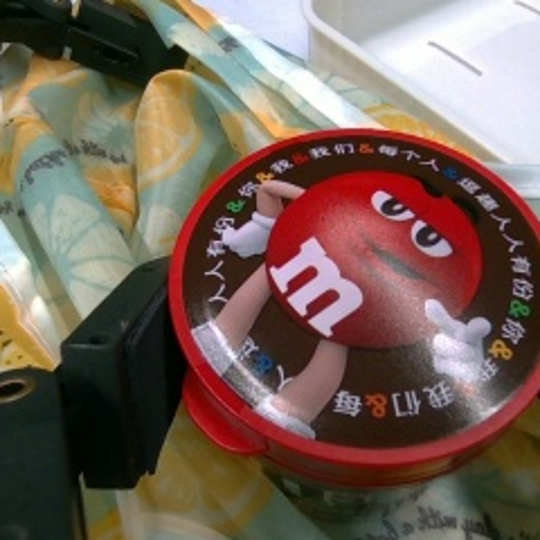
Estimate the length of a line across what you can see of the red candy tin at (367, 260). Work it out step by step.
Actual span: about 6.4 cm
Edge pixels: (367, 131), (367, 487)
Span in pixels = 487 - 131 = 356 px
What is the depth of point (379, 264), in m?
0.081
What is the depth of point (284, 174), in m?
0.091
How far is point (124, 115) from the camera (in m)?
0.180
